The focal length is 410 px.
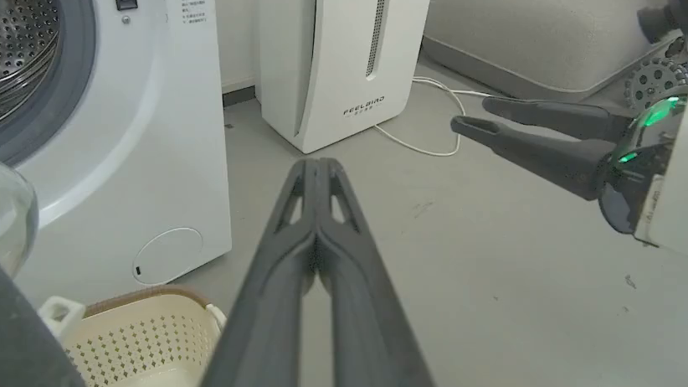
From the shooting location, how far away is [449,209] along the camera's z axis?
37.05 inches

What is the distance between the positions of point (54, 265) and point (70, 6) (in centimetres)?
33.1

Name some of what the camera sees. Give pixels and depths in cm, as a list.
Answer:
- grey cushion (546, 15): 121.2 cm

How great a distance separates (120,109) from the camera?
1.556 ft

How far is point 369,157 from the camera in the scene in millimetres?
1055

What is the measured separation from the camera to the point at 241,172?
957mm

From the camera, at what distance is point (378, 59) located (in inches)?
37.89

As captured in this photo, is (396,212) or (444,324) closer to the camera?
(444,324)

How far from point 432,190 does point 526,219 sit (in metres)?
0.21

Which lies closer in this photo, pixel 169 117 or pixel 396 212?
pixel 169 117

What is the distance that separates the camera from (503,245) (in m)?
0.88

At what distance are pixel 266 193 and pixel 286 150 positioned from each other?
0.566 ft

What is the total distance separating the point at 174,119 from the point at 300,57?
419 mm

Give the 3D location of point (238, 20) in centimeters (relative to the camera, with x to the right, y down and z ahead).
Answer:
(-28.6, -46.0, 103.0)

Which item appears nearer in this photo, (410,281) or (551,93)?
(410,281)

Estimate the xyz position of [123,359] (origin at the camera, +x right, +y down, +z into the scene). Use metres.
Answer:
(-0.303, 0.227, 0.564)

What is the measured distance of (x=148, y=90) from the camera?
18.88 inches

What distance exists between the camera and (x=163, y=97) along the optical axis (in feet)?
1.59
